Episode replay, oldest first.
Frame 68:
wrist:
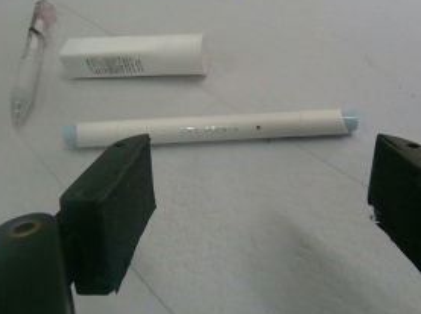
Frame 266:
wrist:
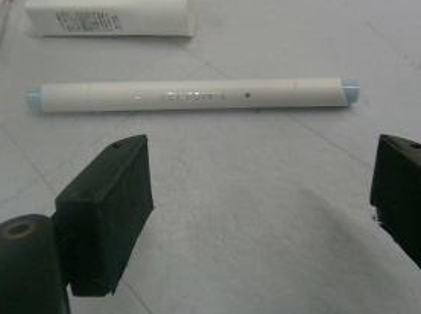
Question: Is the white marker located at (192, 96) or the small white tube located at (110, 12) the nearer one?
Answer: the white marker

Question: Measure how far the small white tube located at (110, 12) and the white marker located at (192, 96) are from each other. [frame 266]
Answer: 7.0 cm

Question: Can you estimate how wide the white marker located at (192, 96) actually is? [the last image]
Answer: 1.3 cm

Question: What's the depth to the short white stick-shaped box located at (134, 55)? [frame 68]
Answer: 19.3 cm

